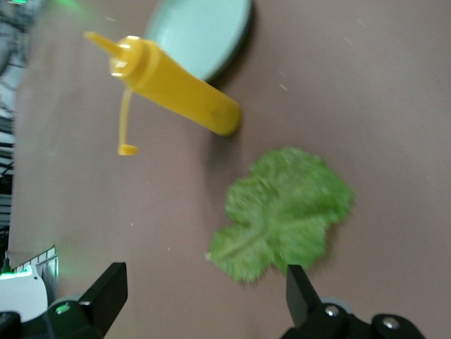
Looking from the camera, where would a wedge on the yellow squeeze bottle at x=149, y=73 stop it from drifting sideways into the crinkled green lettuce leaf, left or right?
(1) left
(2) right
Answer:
2
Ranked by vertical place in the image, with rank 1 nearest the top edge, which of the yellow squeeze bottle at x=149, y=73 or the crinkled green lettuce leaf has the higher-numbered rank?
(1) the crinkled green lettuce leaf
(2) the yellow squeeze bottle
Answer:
1
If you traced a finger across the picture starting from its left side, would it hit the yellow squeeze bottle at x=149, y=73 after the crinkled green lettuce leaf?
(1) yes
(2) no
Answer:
2
